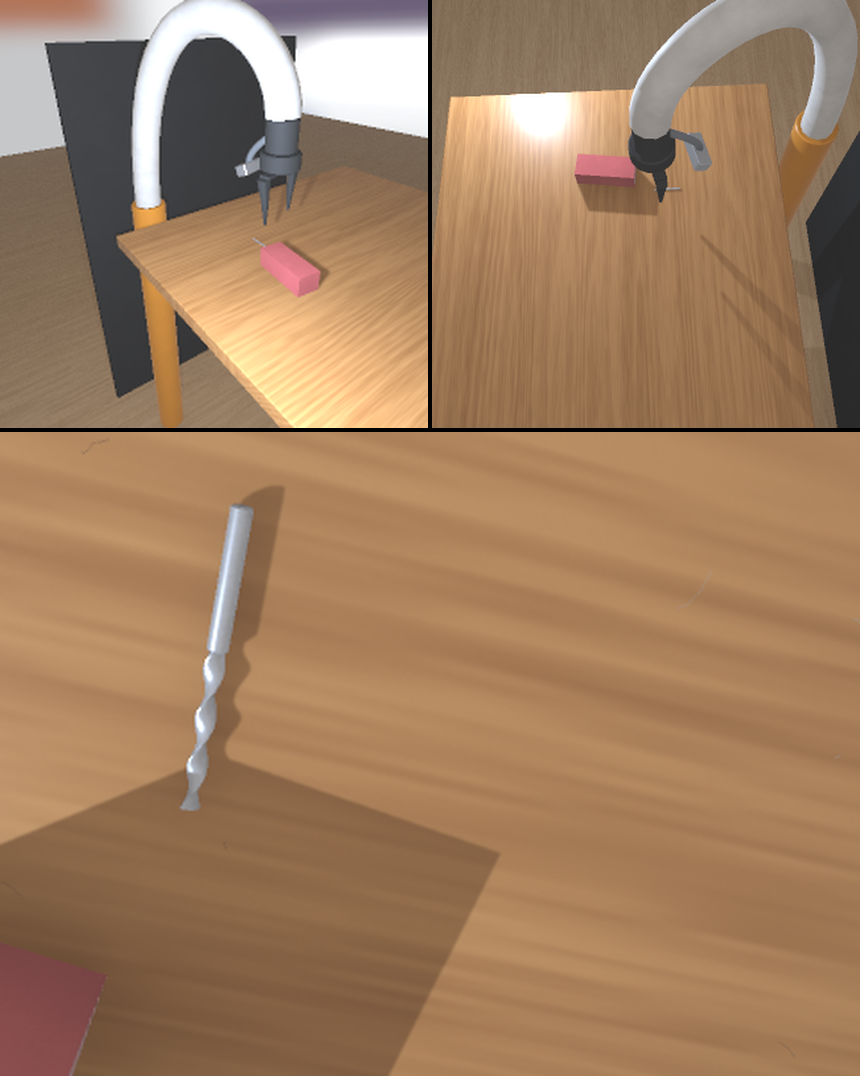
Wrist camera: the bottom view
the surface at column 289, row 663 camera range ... 6 inches.
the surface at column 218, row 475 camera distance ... 6 inches.
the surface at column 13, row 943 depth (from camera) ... 7 inches.
